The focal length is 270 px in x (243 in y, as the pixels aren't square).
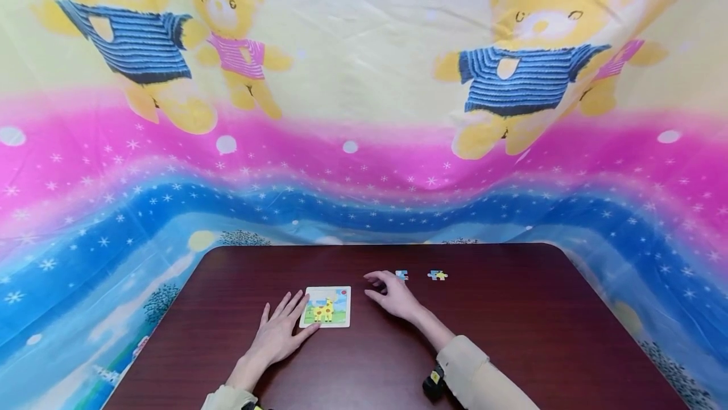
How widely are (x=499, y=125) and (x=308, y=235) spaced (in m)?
0.531

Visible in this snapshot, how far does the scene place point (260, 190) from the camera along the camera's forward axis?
1.994ft

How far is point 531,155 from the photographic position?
58.6 cm

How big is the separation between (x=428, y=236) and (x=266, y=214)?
16.90 inches

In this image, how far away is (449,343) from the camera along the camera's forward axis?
44.5 cm

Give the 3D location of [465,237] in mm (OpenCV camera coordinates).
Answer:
(298, 101, 757)

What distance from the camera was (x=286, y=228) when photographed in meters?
0.705

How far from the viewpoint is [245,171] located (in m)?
0.569

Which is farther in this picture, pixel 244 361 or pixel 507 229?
pixel 507 229

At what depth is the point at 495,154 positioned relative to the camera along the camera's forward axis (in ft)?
1.598

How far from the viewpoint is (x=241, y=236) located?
2.471 ft

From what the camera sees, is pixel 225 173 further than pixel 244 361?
Yes

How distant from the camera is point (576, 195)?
0.636 meters

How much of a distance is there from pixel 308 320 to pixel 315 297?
0.061 meters

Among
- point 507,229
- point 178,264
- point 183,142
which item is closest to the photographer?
point 183,142

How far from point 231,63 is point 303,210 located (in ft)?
1.215

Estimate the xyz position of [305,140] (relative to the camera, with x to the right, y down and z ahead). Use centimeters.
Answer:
(-10.1, -13.3, 49.5)

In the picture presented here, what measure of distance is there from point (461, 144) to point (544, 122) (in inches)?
5.50

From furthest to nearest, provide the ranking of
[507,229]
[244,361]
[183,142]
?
1. [507,229]
2. [183,142]
3. [244,361]

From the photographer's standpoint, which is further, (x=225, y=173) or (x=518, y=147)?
(x=225, y=173)

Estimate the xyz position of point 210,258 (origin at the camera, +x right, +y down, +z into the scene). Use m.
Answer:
(-0.422, 0.169, 0.757)

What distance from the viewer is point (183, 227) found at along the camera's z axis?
666mm

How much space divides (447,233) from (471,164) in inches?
11.65
